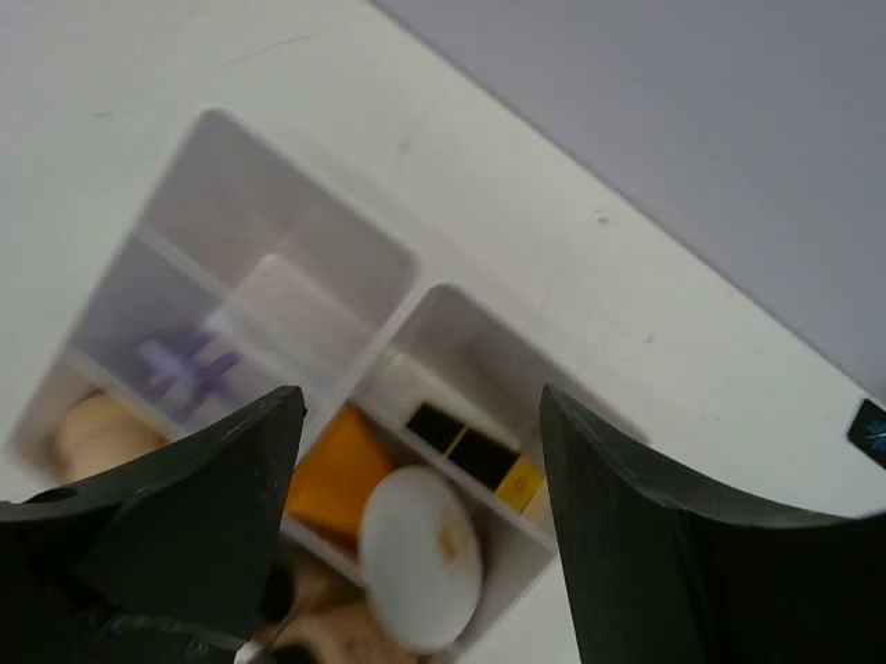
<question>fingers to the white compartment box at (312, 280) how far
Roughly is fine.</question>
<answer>My estimate: 0.18 meters.</answer>
